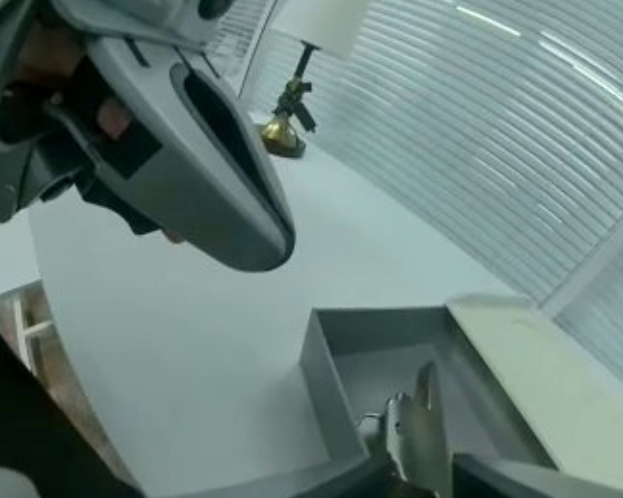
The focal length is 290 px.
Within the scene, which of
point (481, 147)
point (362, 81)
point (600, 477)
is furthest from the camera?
point (362, 81)

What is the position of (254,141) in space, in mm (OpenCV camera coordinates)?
(-29, -53, 151)

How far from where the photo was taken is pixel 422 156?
608mm

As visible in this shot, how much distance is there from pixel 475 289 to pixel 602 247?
0.892 feet

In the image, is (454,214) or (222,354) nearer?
(222,354)

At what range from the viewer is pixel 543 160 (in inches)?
17.09

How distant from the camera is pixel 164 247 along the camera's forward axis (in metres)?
0.30

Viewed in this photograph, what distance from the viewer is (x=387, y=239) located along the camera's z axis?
47.0cm

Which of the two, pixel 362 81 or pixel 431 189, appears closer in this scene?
pixel 431 189

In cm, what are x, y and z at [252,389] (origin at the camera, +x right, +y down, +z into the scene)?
(-4.7, 9.7, 20.1)

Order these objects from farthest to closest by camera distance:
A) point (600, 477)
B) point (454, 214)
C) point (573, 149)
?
point (454, 214), point (573, 149), point (600, 477)

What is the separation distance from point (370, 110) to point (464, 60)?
0.24 m

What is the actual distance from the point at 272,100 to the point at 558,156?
0.78 metres

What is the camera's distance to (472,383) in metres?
0.20

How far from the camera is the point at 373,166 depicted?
693mm

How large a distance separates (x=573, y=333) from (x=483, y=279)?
248 mm

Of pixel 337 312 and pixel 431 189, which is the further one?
pixel 431 189

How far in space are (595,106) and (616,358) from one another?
527 mm

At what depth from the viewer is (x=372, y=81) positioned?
2.169 ft

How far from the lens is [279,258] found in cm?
12.7

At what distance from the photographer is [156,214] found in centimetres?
10.8

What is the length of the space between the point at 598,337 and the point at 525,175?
381 millimetres

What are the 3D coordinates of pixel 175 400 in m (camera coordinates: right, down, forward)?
(-0.095, 0.094, 0.181)
